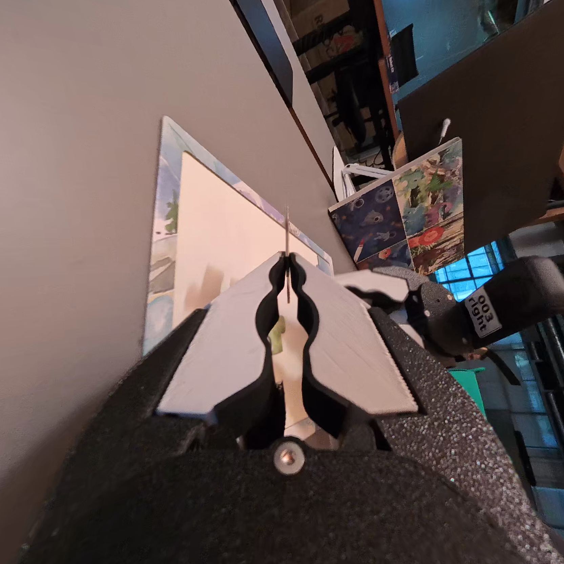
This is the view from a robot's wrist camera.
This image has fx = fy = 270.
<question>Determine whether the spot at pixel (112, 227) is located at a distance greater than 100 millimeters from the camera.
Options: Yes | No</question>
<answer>Yes</answer>
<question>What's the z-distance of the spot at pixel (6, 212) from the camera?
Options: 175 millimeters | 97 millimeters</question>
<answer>97 millimeters</answer>
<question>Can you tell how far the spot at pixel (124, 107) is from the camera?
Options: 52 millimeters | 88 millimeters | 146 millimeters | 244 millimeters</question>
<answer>146 millimeters</answer>
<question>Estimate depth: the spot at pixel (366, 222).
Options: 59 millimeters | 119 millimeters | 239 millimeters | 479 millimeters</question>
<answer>479 millimeters</answer>
